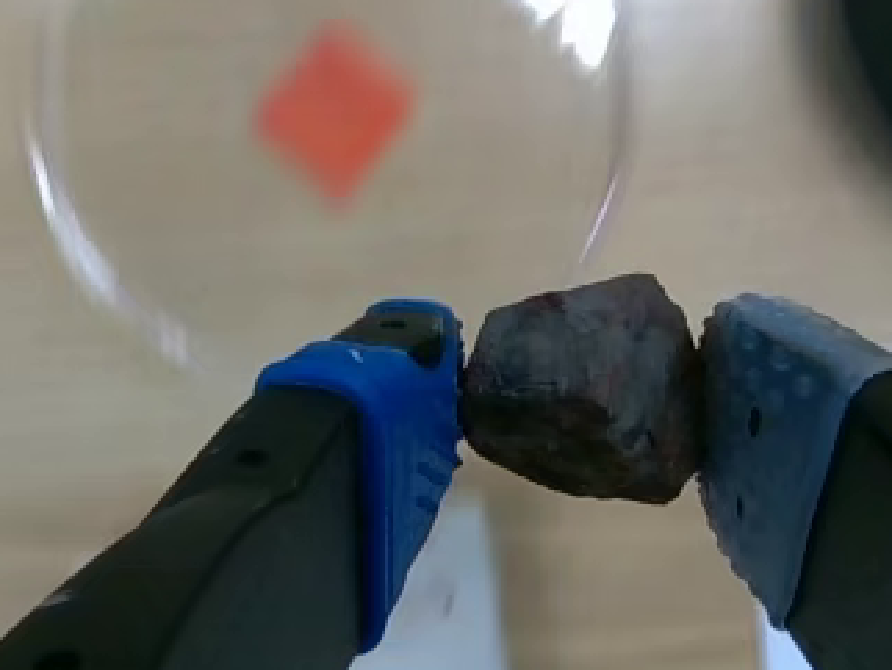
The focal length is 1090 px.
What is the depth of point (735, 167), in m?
0.167
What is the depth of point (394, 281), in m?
0.163
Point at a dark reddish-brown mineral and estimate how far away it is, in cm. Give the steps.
Location: (585, 372)
Endpoints: (464, 388), (699, 388)
Apparent size = 699 - 464 = 235 px
Real size ≈ 2.7 cm
Distance from the camera = focal length * real size / apparent size = 1090 * 2.7 / 235 = 12.5 cm
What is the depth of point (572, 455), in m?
0.121
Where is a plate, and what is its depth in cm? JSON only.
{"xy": [211, 81], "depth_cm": 15.9}
